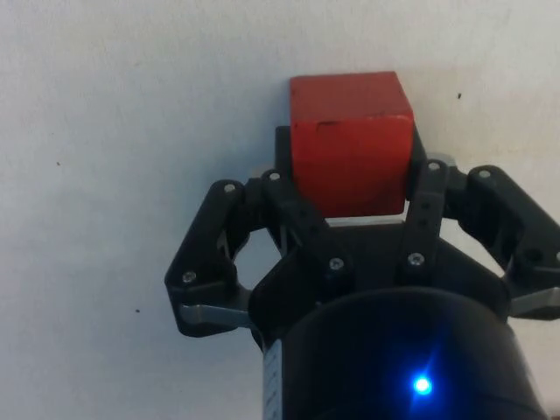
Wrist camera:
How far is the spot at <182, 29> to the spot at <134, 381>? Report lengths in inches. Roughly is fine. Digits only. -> 10
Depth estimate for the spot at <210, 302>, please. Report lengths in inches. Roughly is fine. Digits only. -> 6
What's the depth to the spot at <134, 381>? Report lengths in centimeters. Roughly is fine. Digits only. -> 39
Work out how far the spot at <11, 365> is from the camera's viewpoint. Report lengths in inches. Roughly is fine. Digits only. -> 15
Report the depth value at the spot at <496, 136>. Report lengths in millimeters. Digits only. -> 264
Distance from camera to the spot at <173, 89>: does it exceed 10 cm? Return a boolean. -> true
